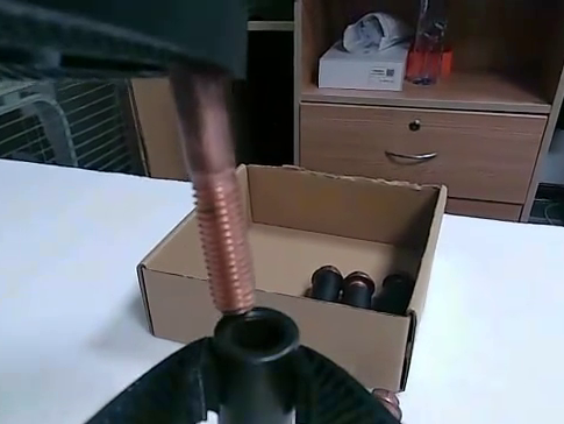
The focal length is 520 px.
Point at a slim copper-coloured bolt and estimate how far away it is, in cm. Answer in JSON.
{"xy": [199, 87], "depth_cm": 10.4}
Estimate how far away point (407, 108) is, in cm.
109.0
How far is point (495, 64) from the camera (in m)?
1.235
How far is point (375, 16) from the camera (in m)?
1.169
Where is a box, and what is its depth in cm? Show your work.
Location: (347, 70)
Edge pixels: (319, 66), (405, 67)
Apparent span = sqrt((405 - 319)^2 + (67 - 66)^2) = 86 px
Real span ≈ 19.0 cm
Depth = focal length * real span / apparent span = 520 * 19.0 / 86 = 114.9 cm
